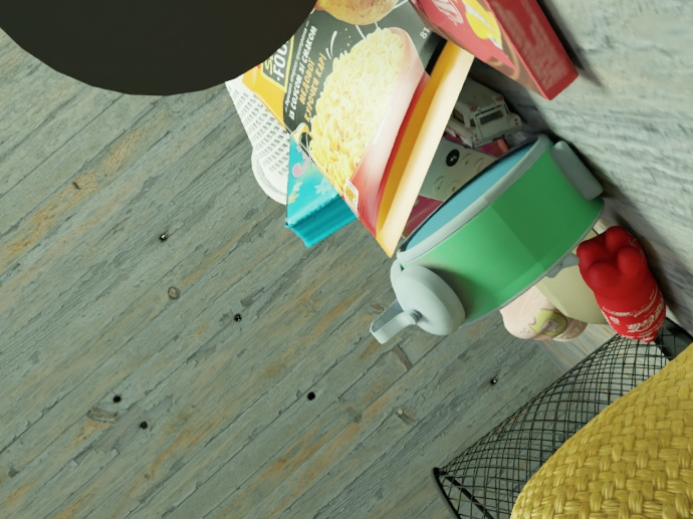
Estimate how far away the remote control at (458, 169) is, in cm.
66.8
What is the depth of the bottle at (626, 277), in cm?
61.6
